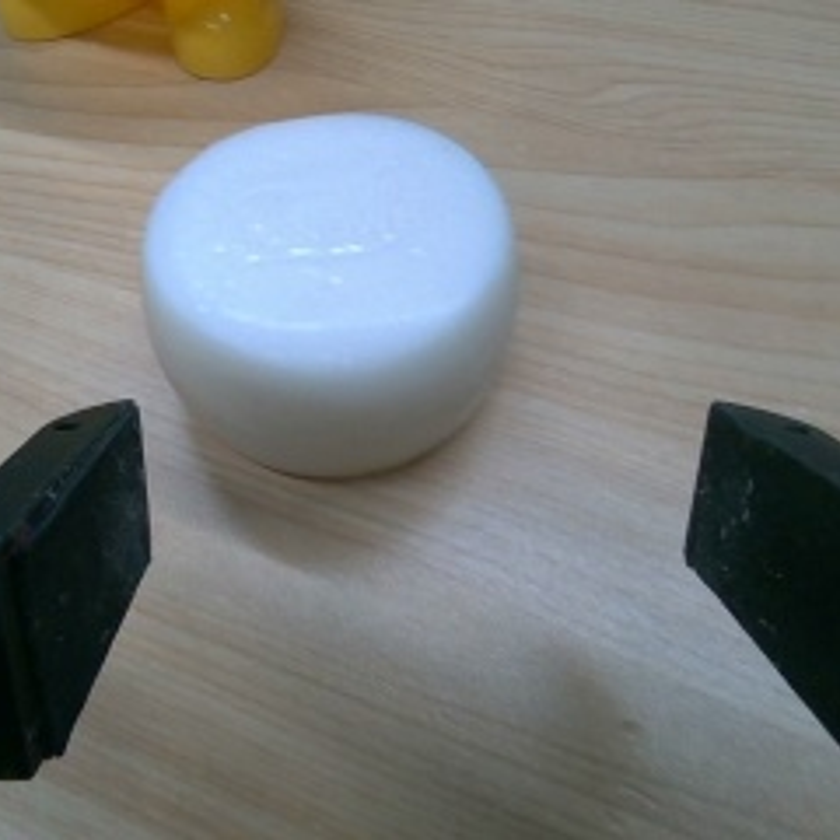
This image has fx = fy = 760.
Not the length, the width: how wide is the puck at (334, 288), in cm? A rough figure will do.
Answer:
about 6 centimeters
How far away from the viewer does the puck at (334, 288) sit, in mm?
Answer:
about 117 millimeters
